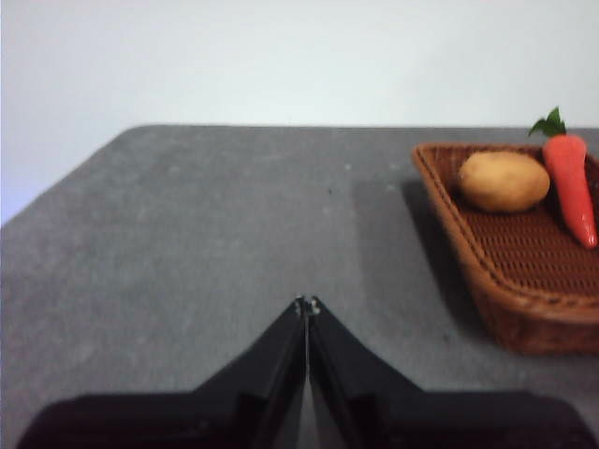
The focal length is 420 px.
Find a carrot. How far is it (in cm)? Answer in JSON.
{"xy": [571, 182], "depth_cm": 40.9}
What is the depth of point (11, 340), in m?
0.29
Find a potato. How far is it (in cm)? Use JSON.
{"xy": [504, 181], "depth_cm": 40.4}
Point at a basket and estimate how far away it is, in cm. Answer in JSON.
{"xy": [524, 253], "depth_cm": 37.1}
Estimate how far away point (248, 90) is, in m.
0.70
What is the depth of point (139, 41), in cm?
67.0
